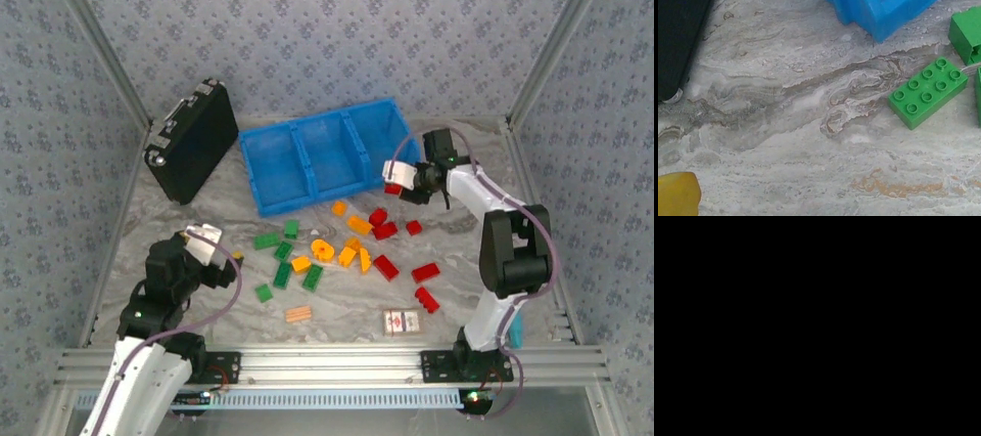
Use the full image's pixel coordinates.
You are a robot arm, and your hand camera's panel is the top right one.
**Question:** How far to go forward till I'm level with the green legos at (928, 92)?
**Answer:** 5.8 in.

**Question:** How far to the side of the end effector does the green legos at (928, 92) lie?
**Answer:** Right: 2.8 in.

